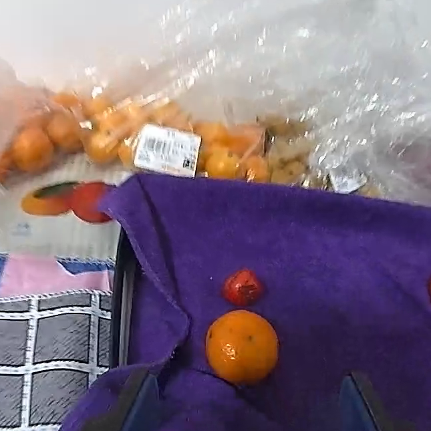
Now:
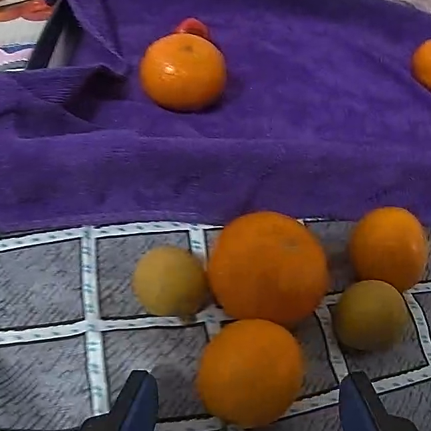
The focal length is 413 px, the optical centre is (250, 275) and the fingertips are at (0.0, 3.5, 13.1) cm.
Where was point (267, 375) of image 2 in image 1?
out of view
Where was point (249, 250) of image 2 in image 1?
out of view
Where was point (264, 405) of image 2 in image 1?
out of view
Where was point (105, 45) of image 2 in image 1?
[167, 298]
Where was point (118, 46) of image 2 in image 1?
[178, 293]
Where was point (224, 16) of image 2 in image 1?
[267, 236]
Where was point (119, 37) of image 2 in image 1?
[176, 275]
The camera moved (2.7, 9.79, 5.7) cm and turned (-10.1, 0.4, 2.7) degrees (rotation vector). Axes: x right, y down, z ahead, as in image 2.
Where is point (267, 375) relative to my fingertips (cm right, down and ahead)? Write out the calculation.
In image 1: out of view, so can't triangulate
Estimated depth ~ 11.2 cm
Right of the camera = (x - centre x) * depth / focal length = (267 - 250) * 11.2 / 413 = 0.5 cm
Down from the camera = (y - centre y) * depth / focal length = (375 - 275) * 11.2 / 413 = 2.7 cm
From the fingertips = (right, down, depth) - fingertips = (0.5, 2.7, 11.2) - (0.0, 3.5, 13.1) = (0.5, -0.8, -1.9) cm
Between the fingers? maybe
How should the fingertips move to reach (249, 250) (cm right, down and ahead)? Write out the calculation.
In image 1: out of view, so can't triangulate
Estimated depth ~ 12.7 cm
Right of the camera = (x - centre x) * depth / focal length = (249 - 250) * 12.7 / 413 = 0.0 cm
Down from the camera = (y - centre y) * depth / focal length = (250 - 275) * 12.7 / 413 = -0.8 cm
From the fingertips = (right, down, depth) - fingertips = (0.0, -0.8, 12.7) - (0.0, 3.5, 13.1) = (0.0, -4.3, -0.4) cm
Between the fingers? no
